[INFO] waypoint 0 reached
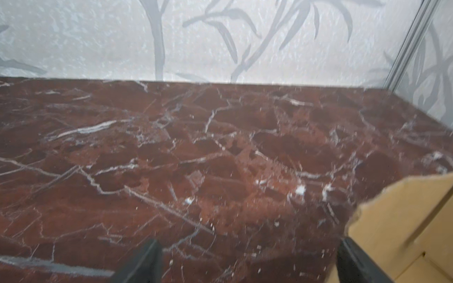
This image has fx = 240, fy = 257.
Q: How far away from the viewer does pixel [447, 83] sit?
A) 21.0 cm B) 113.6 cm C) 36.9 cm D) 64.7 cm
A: D
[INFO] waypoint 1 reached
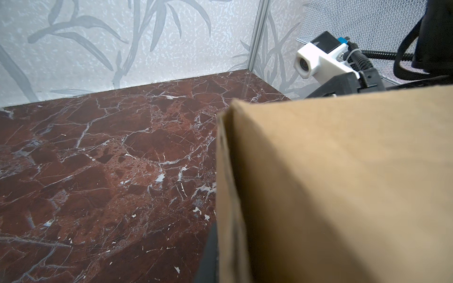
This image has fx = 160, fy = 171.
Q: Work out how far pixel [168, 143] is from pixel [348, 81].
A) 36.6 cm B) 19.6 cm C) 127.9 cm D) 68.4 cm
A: A
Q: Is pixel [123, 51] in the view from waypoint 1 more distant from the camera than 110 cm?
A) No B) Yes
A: A
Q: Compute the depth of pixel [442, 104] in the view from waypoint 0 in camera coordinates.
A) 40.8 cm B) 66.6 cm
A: B
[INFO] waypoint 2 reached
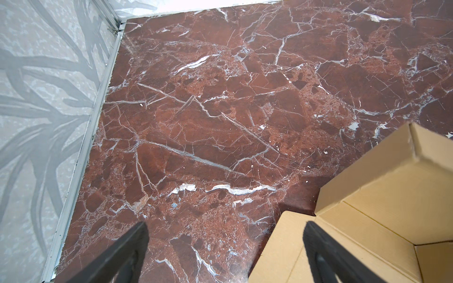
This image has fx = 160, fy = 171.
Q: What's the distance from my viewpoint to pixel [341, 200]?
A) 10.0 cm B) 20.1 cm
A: B
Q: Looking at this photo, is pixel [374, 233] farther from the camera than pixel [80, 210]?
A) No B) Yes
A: A
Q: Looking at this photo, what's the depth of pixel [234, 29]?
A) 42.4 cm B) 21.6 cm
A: A
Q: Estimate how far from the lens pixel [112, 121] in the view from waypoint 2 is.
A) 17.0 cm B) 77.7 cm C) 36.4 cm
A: C
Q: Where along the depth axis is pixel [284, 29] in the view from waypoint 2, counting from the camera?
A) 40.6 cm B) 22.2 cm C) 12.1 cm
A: A
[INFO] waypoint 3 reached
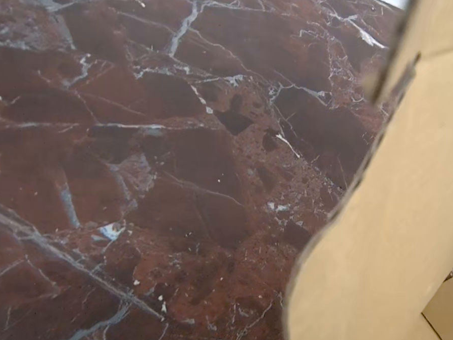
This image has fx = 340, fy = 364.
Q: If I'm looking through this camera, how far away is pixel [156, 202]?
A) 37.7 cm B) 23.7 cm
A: B
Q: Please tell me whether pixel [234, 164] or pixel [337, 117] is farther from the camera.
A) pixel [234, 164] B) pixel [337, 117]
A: B
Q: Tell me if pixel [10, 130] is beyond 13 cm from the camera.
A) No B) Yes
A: B
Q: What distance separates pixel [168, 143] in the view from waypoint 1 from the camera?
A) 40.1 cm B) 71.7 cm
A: A
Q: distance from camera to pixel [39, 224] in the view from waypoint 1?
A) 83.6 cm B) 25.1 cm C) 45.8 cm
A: B
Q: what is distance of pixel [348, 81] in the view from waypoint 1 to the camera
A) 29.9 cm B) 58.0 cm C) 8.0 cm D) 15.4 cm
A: D
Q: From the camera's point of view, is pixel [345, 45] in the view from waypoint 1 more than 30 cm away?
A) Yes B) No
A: B
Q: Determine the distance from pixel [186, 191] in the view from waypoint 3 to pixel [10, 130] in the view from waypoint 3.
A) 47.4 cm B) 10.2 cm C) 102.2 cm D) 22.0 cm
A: B
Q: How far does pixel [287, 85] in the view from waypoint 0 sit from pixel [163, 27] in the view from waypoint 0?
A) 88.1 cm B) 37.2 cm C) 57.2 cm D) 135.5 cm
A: B
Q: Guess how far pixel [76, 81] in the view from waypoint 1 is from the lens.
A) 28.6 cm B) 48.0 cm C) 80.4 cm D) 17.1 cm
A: B
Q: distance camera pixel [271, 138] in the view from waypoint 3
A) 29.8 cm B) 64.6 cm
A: A
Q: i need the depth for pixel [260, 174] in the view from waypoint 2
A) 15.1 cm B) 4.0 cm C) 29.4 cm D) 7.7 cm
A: C
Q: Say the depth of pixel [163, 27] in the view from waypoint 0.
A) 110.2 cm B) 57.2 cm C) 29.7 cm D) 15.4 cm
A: B
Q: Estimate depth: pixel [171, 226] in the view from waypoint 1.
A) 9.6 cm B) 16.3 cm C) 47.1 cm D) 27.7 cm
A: D
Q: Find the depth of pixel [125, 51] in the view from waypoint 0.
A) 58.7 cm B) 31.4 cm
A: A
